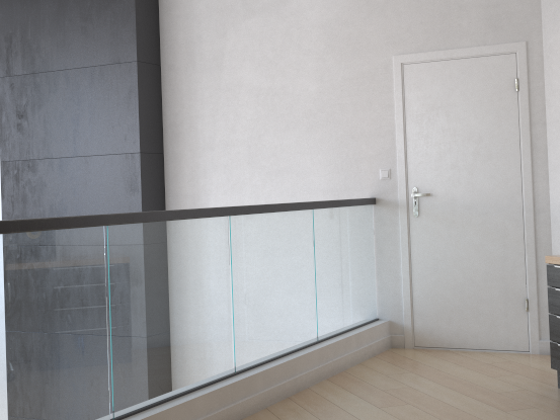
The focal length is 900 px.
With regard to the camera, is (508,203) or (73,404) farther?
(508,203)

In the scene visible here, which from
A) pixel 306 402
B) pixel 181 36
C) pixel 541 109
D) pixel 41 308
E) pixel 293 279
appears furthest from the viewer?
pixel 181 36

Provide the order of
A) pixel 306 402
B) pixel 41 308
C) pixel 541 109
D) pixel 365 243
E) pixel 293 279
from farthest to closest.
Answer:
pixel 365 243
pixel 541 109
pixel 293 279
pixel 306 402
pixel 41 308

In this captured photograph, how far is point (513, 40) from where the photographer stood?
6.07 m

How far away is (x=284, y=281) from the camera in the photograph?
537 centimetres

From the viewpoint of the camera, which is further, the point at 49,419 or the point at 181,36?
the point at 181,36

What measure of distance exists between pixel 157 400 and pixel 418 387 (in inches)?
67.3

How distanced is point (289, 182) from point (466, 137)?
1448 millimetres

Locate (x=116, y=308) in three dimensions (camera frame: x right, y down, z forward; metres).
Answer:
(-0.71, 0.43, 4.00)

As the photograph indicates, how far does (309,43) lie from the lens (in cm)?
681

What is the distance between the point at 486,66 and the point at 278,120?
5.52 ft

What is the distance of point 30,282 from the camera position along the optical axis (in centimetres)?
355

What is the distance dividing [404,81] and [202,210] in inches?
97.4

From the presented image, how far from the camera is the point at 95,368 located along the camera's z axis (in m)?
3.87

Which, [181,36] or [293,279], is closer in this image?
[293,279]

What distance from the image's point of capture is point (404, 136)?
21.2 ft

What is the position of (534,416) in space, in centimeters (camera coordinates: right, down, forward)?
(127, 103, 448)

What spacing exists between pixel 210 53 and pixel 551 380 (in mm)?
3701

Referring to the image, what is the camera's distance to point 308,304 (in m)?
5.64

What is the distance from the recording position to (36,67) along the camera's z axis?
25.2 ft

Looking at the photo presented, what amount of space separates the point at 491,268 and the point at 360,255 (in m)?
0.92

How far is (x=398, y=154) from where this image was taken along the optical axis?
255 inches

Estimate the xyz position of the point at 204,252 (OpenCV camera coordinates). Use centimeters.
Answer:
(-39, 22, 462)
